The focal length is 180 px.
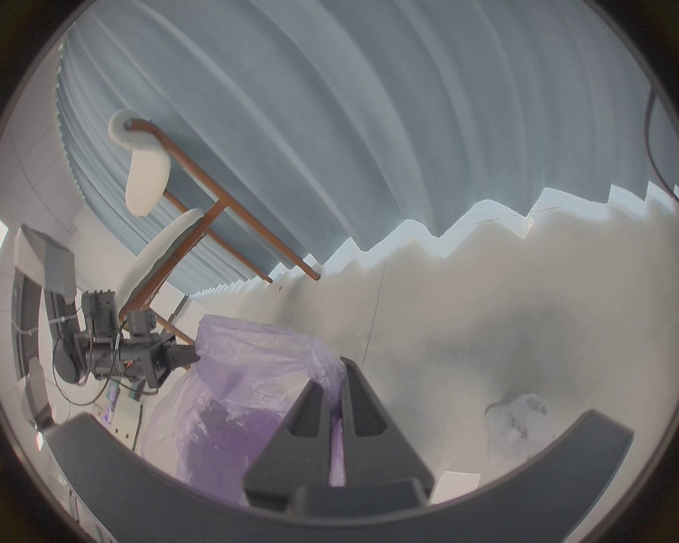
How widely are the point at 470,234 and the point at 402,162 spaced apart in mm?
247

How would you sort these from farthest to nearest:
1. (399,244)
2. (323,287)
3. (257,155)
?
(323,287), (399,244), (257,155)

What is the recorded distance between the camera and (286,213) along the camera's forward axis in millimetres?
516

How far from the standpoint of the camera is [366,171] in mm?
402

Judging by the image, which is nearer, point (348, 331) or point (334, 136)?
point (334, 136)

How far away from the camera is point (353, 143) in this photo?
1.179 ft

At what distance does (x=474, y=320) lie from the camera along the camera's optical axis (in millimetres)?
278

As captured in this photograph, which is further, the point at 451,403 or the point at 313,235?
the point at 313,235

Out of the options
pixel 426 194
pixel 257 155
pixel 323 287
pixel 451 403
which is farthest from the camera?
pixel 323 287

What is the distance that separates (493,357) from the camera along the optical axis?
22.1cm

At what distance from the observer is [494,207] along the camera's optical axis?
14.38 inches

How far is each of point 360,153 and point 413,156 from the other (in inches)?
5.74

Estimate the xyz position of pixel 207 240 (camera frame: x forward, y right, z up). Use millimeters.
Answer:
(776, -648, 157)

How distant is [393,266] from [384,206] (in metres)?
0.162

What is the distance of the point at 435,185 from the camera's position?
1.059 ft

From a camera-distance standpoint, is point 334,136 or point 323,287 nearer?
point 334,136

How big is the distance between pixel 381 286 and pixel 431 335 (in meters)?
0.187

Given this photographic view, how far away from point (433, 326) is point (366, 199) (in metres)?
0.329

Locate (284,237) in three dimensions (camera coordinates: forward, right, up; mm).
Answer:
(611, -187, 121)

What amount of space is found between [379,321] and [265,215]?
46.4 cm

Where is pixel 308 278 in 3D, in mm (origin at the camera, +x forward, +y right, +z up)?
(703, -119, -22)

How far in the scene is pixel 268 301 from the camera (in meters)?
0.774

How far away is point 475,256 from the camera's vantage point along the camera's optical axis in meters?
0.350
